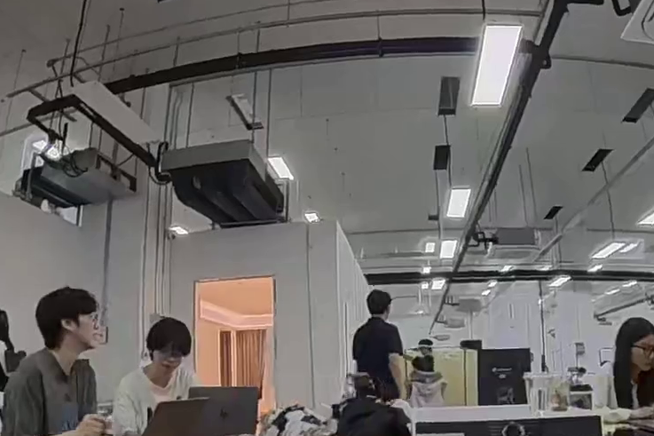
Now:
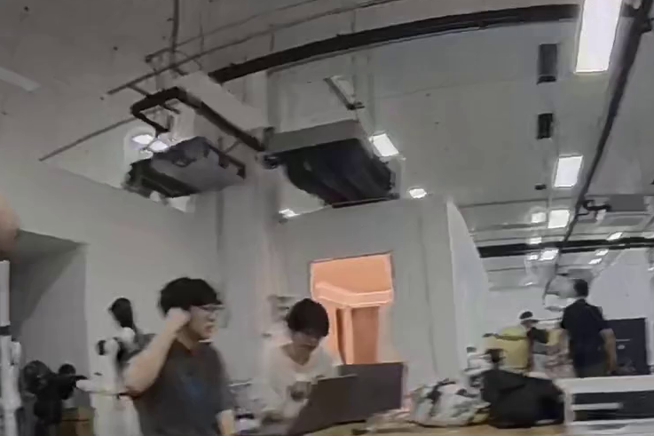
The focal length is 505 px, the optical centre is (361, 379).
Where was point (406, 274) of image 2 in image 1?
[291, 298]
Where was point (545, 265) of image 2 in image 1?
[434, 295]
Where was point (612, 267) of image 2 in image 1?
[501, 298]
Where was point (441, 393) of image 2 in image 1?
[287, 420]
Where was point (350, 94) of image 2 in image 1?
[250, 114]
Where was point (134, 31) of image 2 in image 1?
[43, 34]
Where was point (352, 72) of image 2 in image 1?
[253, 92]
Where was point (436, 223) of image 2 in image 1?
[323, 248]
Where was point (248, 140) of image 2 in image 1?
[142, 154]
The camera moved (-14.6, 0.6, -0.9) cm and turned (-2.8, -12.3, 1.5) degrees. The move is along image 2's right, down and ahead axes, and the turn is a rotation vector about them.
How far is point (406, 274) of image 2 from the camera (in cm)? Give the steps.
Same point in image 1: (291, 298)
Lens distortion: small
Without the rotation = (291, 298) rotated by (2.8, 12.3, -1.5) degrees = (397, 273)
Disparity in x = 397 - 406 = -9 px, too small to triangulate
Estimated depth ≈ 648.0 cm
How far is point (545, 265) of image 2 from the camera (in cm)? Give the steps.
Same point in image 1: (434, 295)
Lens distortion: too large to triangulate
Estimated depth ≈ 820.0 cm
